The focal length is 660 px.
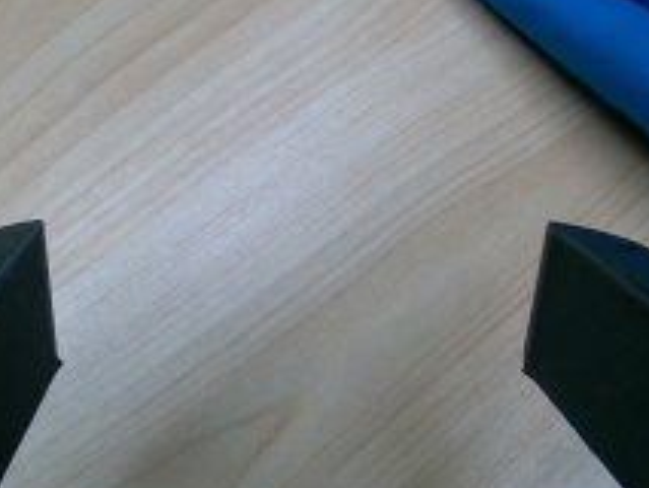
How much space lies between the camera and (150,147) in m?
0.151

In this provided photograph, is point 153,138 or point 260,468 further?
point 153,138

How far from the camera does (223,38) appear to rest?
0.168 metres

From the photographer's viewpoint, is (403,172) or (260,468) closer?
(260,468)

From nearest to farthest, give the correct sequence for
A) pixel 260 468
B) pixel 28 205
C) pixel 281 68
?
pixel 260 468, pixel 28 205, pixel 281 68

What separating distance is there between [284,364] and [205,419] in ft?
0.061

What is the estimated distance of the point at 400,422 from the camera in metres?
0.125

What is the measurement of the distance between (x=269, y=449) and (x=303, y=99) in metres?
0.083

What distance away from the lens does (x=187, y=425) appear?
12.2cm

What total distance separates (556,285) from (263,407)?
0.189ft

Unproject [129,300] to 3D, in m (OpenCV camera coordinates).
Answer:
(-0.040, 0.012, 0.133)

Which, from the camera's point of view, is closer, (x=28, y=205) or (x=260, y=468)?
(x=260, y=468)

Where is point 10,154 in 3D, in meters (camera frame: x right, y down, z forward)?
(-0.074, -0.021, 0.148)

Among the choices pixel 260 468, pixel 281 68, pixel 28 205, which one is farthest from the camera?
pixel 281 68

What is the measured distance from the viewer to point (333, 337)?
13.2 cm

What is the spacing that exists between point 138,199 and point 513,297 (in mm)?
82

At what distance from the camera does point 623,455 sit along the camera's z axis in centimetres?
8.4

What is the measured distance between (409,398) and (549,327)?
38 mm

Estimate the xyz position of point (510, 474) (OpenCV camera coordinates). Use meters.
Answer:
(0.033, 0.041, 0.122)

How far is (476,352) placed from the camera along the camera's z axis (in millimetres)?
133

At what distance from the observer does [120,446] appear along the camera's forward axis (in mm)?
119

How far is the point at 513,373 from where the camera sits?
0.131 meters
